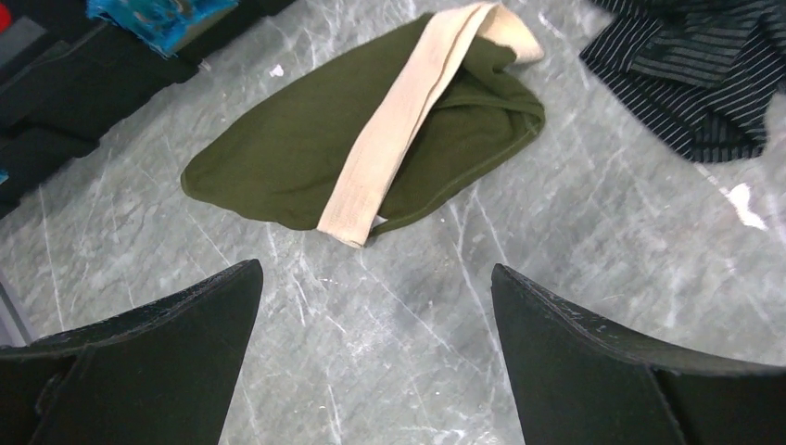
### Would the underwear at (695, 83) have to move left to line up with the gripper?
yes

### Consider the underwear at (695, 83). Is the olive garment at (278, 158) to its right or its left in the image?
left

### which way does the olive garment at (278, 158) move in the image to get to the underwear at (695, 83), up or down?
up

